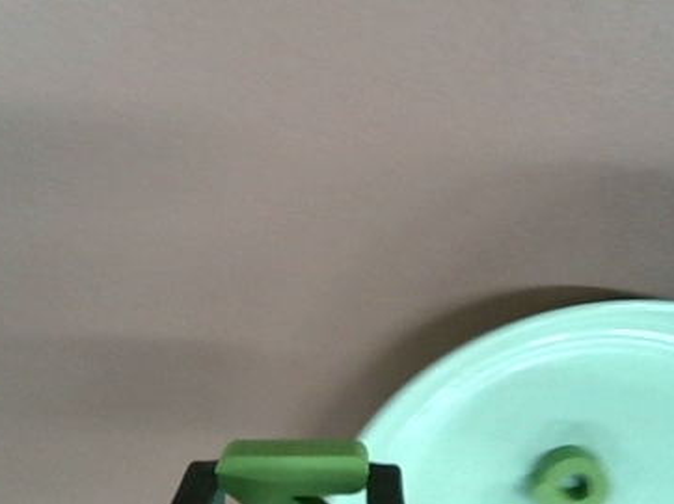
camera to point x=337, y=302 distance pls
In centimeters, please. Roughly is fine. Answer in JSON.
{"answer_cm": 25}
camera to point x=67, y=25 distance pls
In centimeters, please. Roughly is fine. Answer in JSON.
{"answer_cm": 23}
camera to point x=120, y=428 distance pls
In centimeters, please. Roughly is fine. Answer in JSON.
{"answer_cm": 26}
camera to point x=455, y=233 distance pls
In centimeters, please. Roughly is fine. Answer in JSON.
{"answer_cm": 24}
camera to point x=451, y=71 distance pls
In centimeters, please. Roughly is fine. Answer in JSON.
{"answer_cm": 23}
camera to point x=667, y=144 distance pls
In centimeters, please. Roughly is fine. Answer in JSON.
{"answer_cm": 23}
